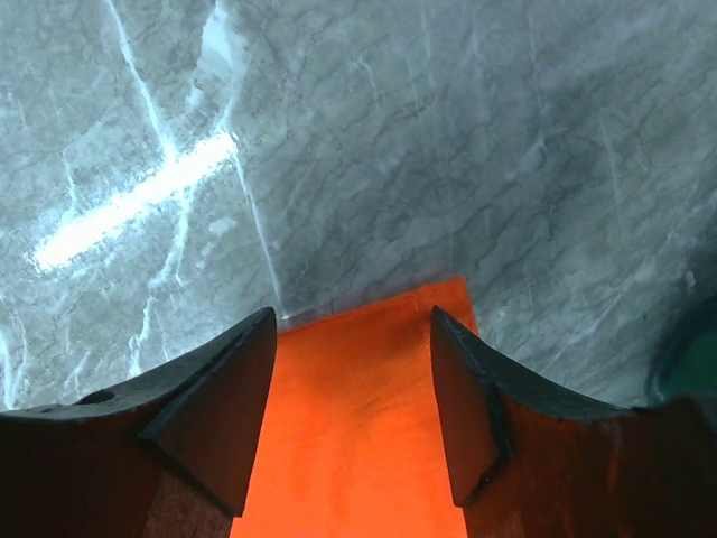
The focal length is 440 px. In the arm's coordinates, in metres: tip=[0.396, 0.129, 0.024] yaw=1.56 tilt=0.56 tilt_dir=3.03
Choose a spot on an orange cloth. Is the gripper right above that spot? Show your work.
Orange cloth: at (350, 464)
Going straight down, the gripper lands at: (351, 307)
Gap right in the picture ≈ -0.001 m
Gap up in the picture ≈ -0.071 m
Picture right, in the arm's axes = (cos(yaw), sin(yaw)) = (cos(1.56), sin(1.56)) = (0.011, 1.000)
Picture up, in the arm's axes = (-sin(yaw), cos(yaw)) = (-1.000, 0.011)
Move = gap right × picture right + gap up × picture up = -0.001 × (0.011, 1.000) + (-0.071) × (-1.000, 0.011) = (0.071, -0.002) m
Target = tip + move = (0.396, 0.129) + (0.071, -0.002) = (0.467, 0.127) m
Length of the move = √(0.071² + (-0.002)²) = 0.071 m
Lined up (within 0.02 m)? 0.071 ≥ 0.02, so no
